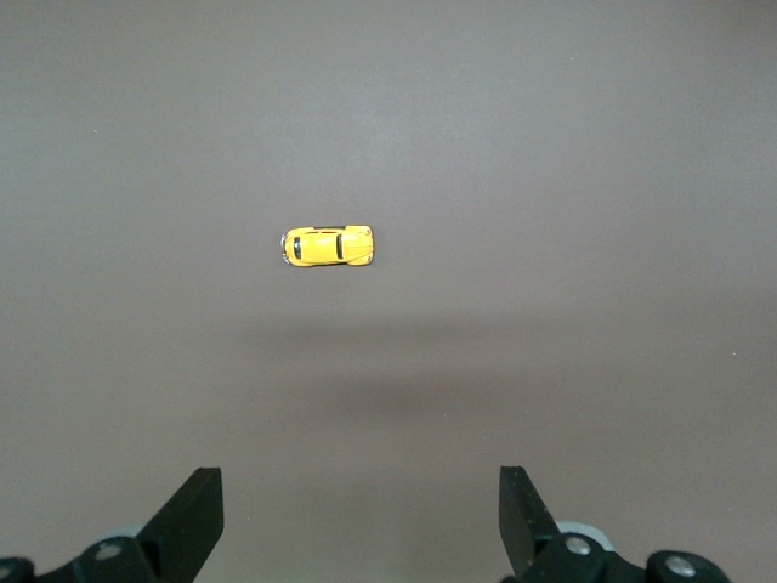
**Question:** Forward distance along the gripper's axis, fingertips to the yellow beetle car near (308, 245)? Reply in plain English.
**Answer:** Moving straight along its axis, the tool tip reaches the level of the yellow beetle car near (308, 245) after 39.7cm.

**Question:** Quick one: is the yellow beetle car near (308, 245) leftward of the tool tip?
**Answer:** yes

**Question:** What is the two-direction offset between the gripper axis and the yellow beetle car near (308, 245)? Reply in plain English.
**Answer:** Aligning the claw with the yellow beetle car near (308, 245) in gripper coordinates takes 8.8cm to the left and 8.7cm up.

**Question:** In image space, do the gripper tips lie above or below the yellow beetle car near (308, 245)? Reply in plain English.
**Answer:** In the 2D image, the gripper tips are below the yellow beetle car near (308, 245).

